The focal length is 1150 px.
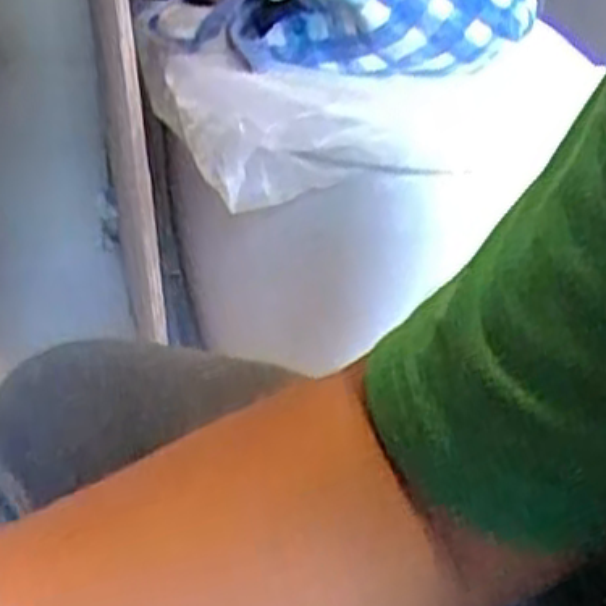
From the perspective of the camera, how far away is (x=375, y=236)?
949 mm

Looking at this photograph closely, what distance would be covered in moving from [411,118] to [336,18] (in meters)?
0.093

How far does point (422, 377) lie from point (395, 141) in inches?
22.22

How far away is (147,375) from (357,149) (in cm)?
34.0

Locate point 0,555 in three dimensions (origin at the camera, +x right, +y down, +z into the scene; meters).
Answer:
(-0.082, 0.069, 0.311)

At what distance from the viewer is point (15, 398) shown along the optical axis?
551 mm

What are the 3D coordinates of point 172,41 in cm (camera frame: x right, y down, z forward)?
(-11.1, -22.2, 100.9)

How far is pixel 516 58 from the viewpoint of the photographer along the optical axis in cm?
92.8

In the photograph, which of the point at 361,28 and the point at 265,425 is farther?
the point at 361,28

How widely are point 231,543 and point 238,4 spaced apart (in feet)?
2.213

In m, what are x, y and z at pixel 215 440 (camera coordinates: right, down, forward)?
(-0.027, 0.042, 0.350)

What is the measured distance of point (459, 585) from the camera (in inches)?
13.27

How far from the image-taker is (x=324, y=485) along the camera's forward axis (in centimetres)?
33.7

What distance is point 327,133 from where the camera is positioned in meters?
0.845

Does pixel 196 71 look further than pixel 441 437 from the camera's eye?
Yes

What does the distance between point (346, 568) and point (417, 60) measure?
619mm

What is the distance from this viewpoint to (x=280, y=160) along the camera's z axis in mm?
855

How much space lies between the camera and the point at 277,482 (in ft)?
1.113

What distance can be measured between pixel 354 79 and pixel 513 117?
0.144 metres

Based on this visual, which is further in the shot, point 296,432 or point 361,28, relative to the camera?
point 361,28

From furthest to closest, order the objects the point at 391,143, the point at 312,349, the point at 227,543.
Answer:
the point at 312,349, the point at 391,143, the point at 227,543

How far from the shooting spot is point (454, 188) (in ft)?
3.065

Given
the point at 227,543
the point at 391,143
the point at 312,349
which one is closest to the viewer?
the point at 227,543
